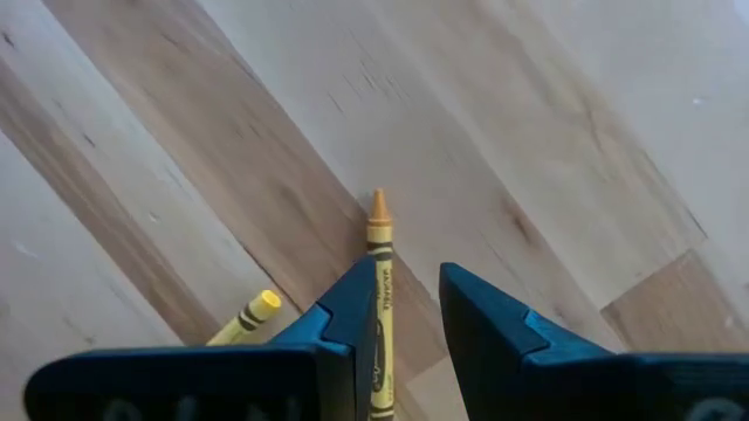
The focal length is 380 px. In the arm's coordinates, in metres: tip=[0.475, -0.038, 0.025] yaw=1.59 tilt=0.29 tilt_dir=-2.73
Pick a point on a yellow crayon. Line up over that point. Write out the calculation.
Yellow crayon: pixel (380, 221)
Going straight down, the gripper lands at: (419, 255)
Error right in the picture ≈ -0.013 m
Error up in the picture ≈ 0.013 m
Picture right, in the arm's axes = (cos(yaw), sin(yaw)) = (cos(1.59), sin(1.59)) = (-0.019, 1.000)
Picture up, in the arm's axes = (-sin(yaw), cos(yaw)) = (-1.000, -0.019)
Move = error right × picture right + error up × picture up = -0.013 × (-0.019, 1.000) + 0.013 × (-1.000, -0.019) = (-0.013, -0.013) m
New position = tip + move = (0.475, -0.038) + (-0.013, -0.013) = (0.462, -0.051) m
Distance to move = √((-0.013)² + (-0.013)²) = 0.018 m
Lined up to begin with (within 0.02 m)? 0.018 < 0.02, so yes
